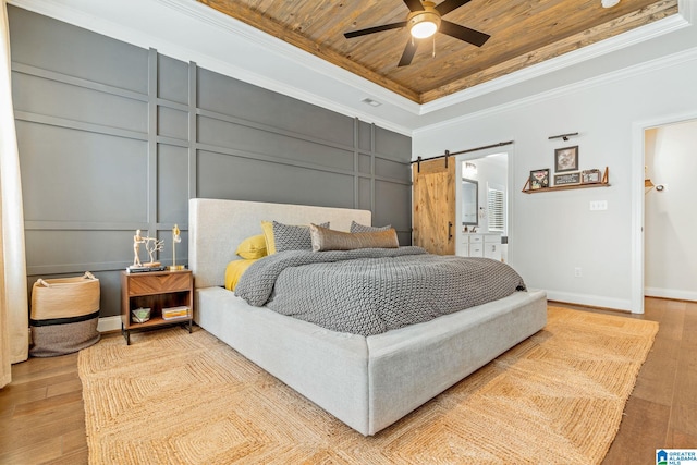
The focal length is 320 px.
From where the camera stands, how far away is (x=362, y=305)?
1548 mm

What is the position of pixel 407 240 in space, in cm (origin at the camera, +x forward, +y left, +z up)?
(541, -101, -13)

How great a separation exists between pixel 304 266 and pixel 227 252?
1322 mm

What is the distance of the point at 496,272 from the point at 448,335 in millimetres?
1085

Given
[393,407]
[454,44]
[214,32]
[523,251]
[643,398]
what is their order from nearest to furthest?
[393,407], [643,398], [214,32], [454,44], [523,251]

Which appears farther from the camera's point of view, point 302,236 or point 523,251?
point 523,251

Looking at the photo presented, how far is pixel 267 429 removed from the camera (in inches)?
54.9

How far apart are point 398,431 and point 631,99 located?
416cm

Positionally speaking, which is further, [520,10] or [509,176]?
[509,176]

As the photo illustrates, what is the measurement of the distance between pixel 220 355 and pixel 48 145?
6.89 ft

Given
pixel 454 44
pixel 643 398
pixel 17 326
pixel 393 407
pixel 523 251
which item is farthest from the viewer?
pixel 523 251

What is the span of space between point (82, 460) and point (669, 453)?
7.39ft

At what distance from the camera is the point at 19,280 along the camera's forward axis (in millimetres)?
2125

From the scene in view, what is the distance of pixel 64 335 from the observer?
2.24 meters

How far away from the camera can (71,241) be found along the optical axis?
8.31ft

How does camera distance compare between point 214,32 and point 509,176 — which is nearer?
point 214,32

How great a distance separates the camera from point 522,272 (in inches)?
165

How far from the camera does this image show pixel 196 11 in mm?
2566

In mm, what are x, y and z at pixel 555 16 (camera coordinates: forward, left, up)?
(2928, -1918, 1993)

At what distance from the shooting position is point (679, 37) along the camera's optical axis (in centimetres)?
286

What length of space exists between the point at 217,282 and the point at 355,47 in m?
2.84

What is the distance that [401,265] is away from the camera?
218 cm

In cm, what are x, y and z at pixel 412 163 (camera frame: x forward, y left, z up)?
(541, -109, 117)
